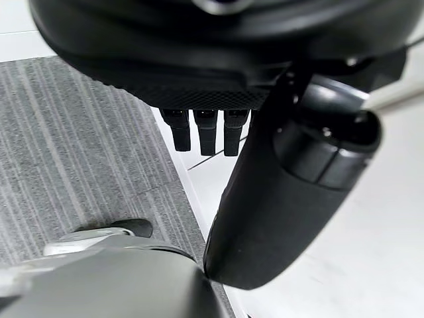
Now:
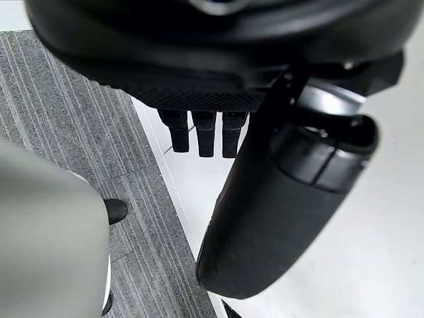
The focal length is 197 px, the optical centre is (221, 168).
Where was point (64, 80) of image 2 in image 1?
[92, 102]
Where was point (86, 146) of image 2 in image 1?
[113, 165]
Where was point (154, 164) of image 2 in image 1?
[176, 179]
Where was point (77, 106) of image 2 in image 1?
[104, 127]
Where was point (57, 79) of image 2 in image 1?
[85, 102]
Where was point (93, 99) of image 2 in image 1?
[120, 118]
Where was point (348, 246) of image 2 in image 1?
[405, 285]
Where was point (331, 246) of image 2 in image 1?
[385, 282]
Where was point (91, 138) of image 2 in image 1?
[118, 157]
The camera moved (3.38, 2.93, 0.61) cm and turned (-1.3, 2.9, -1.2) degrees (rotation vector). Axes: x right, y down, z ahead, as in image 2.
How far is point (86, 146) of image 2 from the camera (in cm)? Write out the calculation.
Match in image 1: (113, 165)
Lens distortion: small
Corrected for the turn = (113, 165) rotated by (1.3, -2.9, 1.2) degrees = (100, 158)
Shift in x = 100 - 86 = 14 px
Pixels from centre = 100 - 221 = -121 px
Depth = (focal length · move right - pixels from centre · move ahead) / shift = (197 · 3.38 - (-121) · 0.61) / 14 = (665.86 - (-73.81)) / 14 = 739.67 / 14 = 52.8 cm
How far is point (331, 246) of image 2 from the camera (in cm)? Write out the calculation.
Match in image 1: (385, 282)
Lens distortion: small
Corrected for the turn = (385, 282) rotated by (1.3, -2.9, 1.2) degrees = (365, 275)
Shift in x = 365 - 331 = 34 px
Pixels from centre = 365 - 221 = 144 px
Depth = (focal length · move right - pixels from centre · move ahead) / shift = (197 · 3.38 - 144 · 0.61) / 34 = (665.86 - 87.84) / 34 = 578.02 / 34 = 17.0 cm
